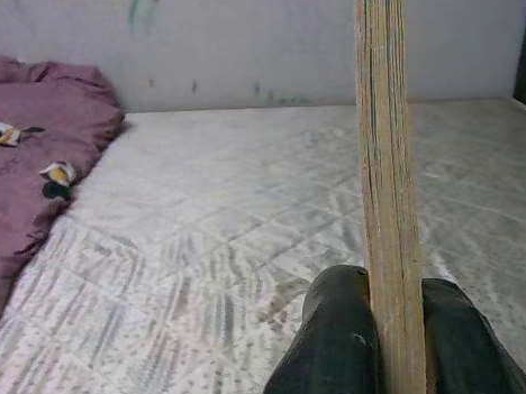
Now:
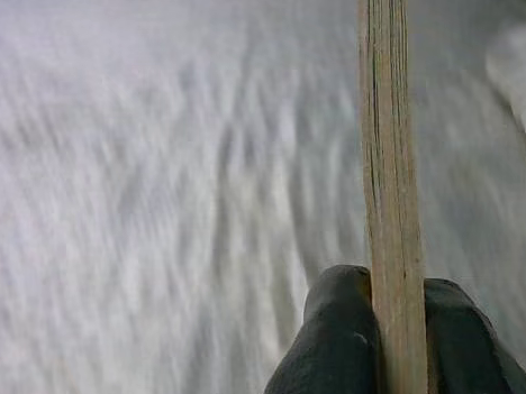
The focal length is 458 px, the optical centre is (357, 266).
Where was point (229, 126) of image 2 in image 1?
hidden
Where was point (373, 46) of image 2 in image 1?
moved
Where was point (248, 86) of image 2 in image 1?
hidden
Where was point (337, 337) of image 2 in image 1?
on the gripper
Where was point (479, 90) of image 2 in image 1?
out of view
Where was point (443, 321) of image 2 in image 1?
on the gripper
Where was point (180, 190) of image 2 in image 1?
hidden
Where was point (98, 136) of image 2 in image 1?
hidden
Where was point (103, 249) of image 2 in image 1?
hidden
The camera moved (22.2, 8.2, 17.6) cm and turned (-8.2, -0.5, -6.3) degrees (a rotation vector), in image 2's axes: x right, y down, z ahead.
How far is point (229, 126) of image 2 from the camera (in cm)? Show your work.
In image 1: hidden, so can't triangulate
Depth ≈ 52.9 cm
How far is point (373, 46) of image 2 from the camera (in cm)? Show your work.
In image 1: it moved, so can't triangulate
Depth ≈ 9.5 cm
